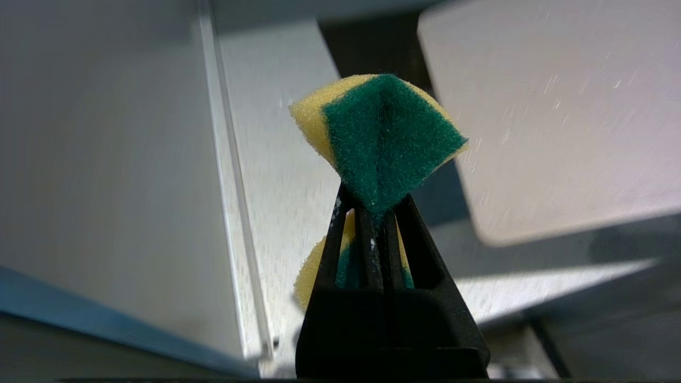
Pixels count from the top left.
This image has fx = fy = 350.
Figure out whether the surface at (268, 101) or the surface at (496, 302) is nearer the camera. The surface at (496, 302).
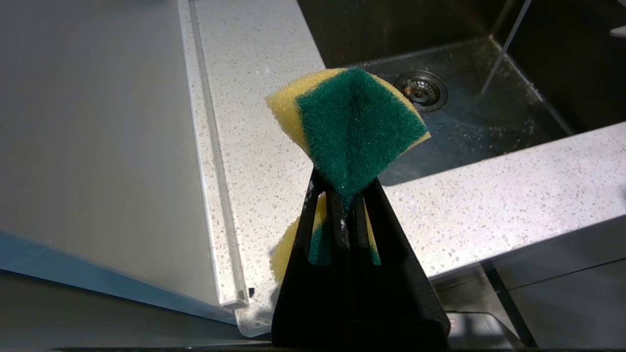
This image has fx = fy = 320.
Figure out whether the surface at (526, 216) or the surface at (352, 46) is nearer the camera. The surface at (526, 216).
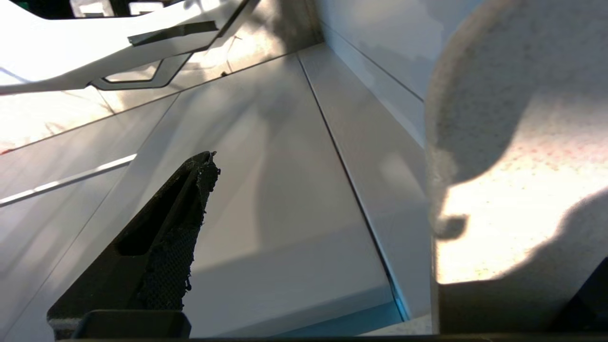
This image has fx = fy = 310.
Figure out whether the surface at (357, 299) or the surface at (119, 30) is nearer the camera. The surface at (357, 299).
